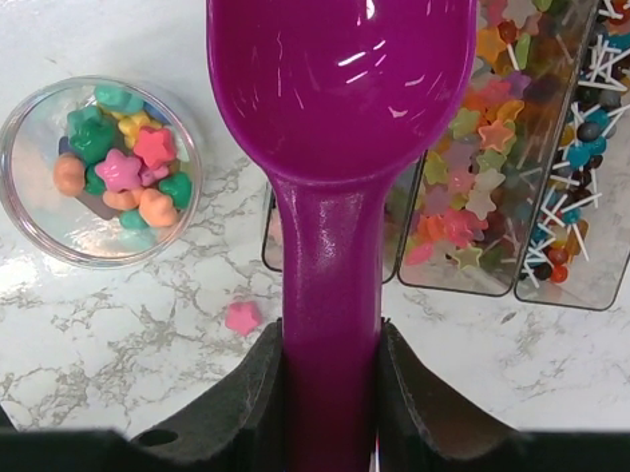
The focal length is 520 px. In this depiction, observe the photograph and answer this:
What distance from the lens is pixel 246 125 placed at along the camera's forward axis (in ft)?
0.377

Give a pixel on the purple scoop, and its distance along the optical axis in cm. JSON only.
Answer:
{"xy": [331, 47], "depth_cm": 11.1}

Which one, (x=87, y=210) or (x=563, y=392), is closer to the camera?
(x=87, y=210)

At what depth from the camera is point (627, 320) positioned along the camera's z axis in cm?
41.7

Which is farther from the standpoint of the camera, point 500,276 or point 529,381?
point 529,381

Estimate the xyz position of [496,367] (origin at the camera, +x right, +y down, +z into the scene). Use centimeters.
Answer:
(14.6, 10.5, 40.7)

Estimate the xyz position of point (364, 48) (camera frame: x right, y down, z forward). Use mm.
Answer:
(10, -39, 111)

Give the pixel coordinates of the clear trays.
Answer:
(491, 102)

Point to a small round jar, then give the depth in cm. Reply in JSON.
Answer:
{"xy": [102, 170], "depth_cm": 28.8}

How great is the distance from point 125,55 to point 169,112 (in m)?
0.050

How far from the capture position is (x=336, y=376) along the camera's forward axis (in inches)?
4.59

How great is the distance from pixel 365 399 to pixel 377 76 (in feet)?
0.235

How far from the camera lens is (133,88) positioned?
0.929ft

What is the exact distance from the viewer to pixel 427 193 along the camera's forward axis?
34.1 centimetres

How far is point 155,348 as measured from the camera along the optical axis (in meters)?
0.359

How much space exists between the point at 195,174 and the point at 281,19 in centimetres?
21.2

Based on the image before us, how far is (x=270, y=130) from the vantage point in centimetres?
11.4

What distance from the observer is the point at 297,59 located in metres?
0.112

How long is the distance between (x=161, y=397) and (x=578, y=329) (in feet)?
1.077

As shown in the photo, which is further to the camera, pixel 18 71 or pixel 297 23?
pixel 18 71
